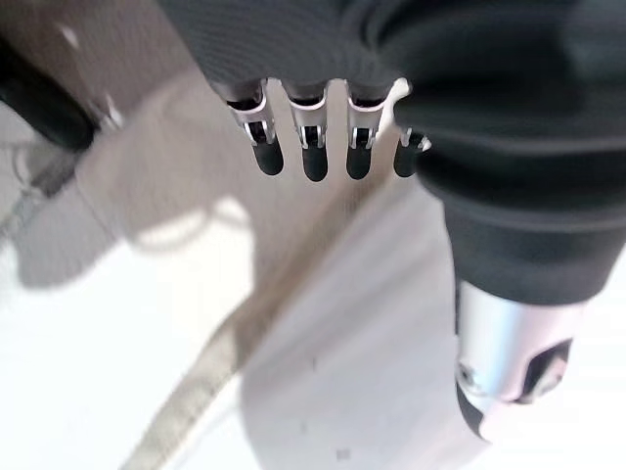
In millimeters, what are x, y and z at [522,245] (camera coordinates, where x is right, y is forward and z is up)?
(45, 69, 2)

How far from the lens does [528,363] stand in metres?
0.100

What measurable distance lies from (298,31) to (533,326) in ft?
0.325

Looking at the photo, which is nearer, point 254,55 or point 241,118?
point 254,55

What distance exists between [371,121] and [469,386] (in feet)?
0.412

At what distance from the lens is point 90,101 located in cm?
51.6

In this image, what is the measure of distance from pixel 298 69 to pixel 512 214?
64 millimetres

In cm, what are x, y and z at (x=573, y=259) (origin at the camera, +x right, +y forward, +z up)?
(5.7, 6.8, -0.2)

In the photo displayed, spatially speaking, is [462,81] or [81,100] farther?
[81,100]

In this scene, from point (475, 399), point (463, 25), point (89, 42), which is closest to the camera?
point (463, 25)

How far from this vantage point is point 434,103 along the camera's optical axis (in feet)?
0.207

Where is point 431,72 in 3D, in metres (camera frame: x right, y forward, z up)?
(0.022, 0.062, 0.036)

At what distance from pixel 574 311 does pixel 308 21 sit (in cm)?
10.4

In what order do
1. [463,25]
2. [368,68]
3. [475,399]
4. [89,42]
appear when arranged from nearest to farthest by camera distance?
[463,25] → [368,68] → [475,399] → [89,42]

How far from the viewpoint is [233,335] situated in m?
0.276

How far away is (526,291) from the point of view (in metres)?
0.077

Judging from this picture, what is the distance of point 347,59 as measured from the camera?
0.241 ft

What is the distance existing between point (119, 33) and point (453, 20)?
2.170ft

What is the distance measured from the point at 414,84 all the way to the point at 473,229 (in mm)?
36

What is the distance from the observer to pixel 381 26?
61 mm

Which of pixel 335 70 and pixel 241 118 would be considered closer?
pixel 335 70

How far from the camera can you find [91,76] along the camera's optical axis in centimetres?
51.4

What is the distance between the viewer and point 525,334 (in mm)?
90
